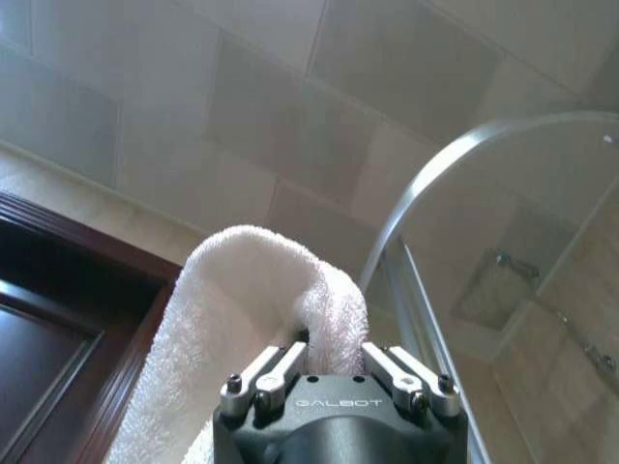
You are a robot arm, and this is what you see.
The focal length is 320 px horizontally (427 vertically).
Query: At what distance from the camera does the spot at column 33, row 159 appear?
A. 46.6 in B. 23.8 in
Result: A.
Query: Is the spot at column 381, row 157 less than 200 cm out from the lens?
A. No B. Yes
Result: B.
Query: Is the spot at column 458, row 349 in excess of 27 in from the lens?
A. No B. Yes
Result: B.
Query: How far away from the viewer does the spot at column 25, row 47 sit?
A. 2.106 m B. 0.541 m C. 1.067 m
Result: C.
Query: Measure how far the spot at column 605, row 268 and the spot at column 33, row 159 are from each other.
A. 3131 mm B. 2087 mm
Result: B.
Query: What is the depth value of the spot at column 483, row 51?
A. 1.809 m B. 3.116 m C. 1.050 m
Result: C.
